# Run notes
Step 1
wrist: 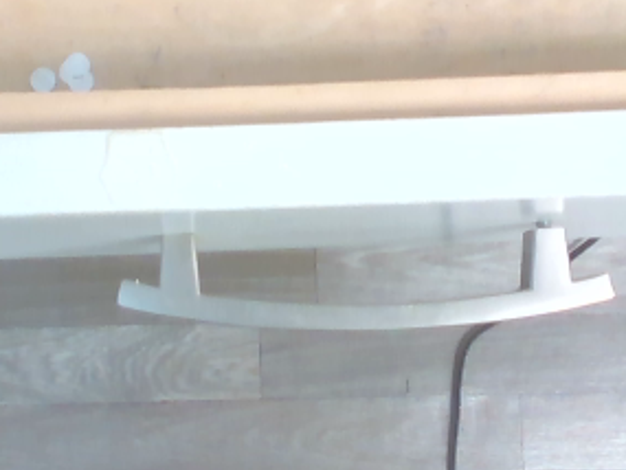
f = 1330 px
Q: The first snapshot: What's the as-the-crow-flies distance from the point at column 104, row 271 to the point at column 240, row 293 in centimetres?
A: About 11.2 centimetres.
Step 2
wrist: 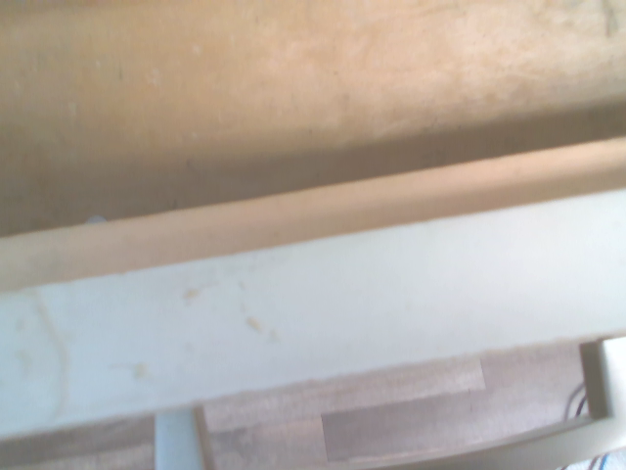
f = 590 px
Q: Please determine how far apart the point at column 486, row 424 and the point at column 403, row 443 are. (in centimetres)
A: About 12.7 centimetres.
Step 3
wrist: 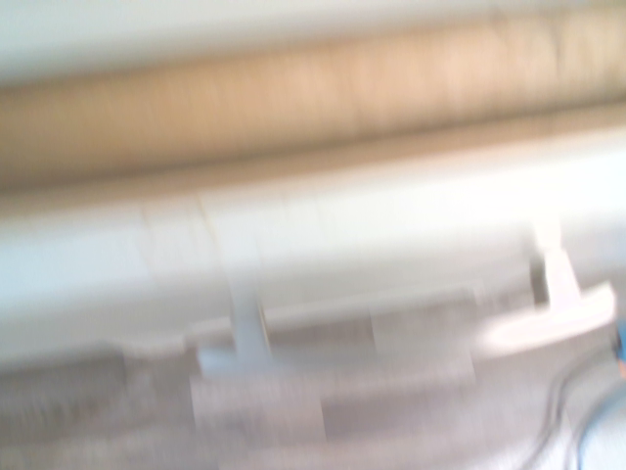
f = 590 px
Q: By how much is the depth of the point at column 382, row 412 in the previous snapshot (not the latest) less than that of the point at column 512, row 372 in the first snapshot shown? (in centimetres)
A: 21.7 centimetres.
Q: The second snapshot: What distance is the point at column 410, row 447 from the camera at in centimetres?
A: About 88.6 centimetres.
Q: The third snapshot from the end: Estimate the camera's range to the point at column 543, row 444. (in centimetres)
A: About 109.5 centimetres.
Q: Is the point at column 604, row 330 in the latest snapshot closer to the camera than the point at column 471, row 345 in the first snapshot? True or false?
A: True.
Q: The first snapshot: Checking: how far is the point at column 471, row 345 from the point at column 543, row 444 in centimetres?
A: About 9.8 centimetres.
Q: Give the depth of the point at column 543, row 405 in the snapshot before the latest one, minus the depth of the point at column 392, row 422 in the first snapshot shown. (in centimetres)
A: -19.2 centimetres.
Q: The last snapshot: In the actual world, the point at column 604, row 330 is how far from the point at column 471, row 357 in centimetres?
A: About 21.6 centimetres.
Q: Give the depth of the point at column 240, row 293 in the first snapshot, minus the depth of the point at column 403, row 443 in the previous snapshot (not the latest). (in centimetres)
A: 19.2 centimetres.
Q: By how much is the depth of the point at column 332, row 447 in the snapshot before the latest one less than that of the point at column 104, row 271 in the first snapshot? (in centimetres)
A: 18.4 centimetres.
